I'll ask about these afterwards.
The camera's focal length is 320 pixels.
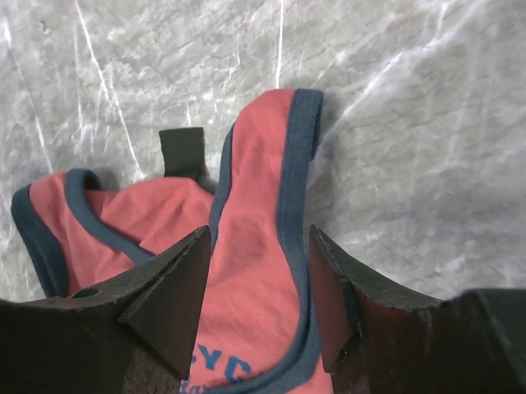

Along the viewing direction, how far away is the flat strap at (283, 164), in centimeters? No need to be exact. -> 19 cm
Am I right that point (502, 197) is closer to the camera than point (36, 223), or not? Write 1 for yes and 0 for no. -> 1
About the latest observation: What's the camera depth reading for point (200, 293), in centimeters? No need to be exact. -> 13 cm
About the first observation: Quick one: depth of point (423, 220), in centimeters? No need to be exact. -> 19 cm
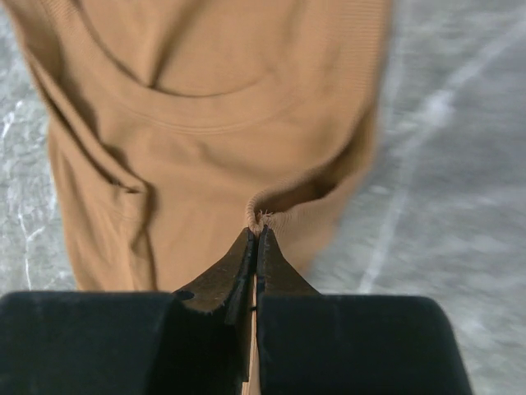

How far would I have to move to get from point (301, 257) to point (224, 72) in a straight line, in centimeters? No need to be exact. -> 13 cm
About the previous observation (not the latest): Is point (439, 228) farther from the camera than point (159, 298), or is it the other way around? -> point (439, 228)
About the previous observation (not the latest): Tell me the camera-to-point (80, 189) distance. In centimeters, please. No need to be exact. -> 26 cm
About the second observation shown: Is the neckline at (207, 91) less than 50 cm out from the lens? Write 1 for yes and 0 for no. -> 1
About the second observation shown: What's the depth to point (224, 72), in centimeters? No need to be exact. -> 20 cm
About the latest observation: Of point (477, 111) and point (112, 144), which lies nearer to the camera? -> point (477, 111)
